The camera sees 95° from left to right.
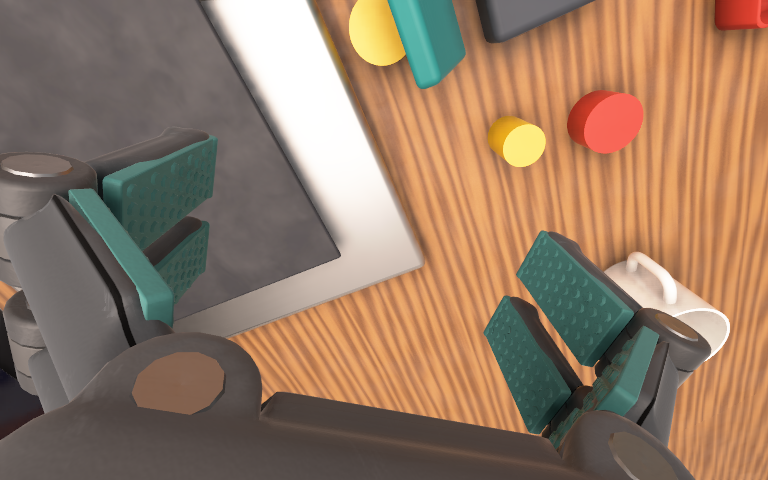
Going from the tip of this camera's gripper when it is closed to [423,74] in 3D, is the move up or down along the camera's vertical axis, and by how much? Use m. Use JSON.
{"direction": "up", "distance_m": 0.121}

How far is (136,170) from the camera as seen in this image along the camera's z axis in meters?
0.07

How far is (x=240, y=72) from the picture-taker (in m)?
0.32

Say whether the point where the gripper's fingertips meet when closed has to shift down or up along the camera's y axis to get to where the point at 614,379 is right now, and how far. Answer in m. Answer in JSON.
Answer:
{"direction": "down", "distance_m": 0.022}

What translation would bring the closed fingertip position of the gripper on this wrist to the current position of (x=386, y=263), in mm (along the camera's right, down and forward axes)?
(8, 25, 291)

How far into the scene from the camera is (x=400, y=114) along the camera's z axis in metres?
0.36

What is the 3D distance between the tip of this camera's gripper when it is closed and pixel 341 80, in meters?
0.25

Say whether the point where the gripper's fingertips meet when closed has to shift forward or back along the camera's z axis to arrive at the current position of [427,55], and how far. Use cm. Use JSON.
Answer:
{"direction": "forward", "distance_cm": 11.4}

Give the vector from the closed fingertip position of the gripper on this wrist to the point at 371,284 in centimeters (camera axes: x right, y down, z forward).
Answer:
(-1.1, 5.1, 30.5)

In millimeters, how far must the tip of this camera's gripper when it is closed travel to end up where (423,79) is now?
174

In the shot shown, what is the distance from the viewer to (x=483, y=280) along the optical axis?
46.5 centimetres

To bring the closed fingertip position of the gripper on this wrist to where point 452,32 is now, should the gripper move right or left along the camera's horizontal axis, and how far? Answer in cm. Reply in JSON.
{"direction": "right", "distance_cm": 6.0}

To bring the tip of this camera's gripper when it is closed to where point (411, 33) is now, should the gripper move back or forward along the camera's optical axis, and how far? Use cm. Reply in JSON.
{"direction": "forward", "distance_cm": 10.9}

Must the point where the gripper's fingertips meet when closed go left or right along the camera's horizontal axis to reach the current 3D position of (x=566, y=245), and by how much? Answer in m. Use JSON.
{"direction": "right", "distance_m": 0.065}

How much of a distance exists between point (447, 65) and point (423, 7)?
4.4 centimetres

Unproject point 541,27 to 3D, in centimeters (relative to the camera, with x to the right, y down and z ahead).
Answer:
(14.8, -19.9, 33.1)

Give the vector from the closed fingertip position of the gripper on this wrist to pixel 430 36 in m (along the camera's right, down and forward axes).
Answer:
(0.036, -0.142, 0.112)

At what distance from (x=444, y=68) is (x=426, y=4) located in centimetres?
4.2

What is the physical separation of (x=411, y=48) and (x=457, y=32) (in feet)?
0.28

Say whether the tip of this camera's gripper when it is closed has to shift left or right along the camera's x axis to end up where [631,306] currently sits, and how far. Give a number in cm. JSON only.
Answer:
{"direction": "right", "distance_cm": 7.0}
